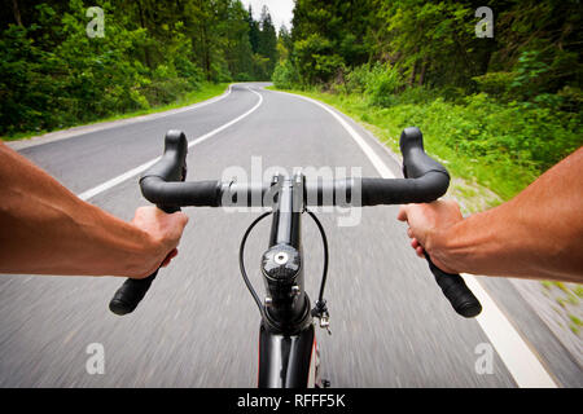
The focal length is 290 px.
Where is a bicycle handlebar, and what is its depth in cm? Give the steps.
Location: (315, 194)
Endpoints: (141, 192), (442, 194)
Size in pixels = √((442 - 141)² + (194 - 192)²) = 301 px
Physical size ≈ 41.0 cm
Depth = focal length · physical size / size in pixels = 290 · 41.0 / 301 = 39.5 cm
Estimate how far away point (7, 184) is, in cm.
28.8
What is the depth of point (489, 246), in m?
0.389
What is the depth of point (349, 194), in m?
0.394
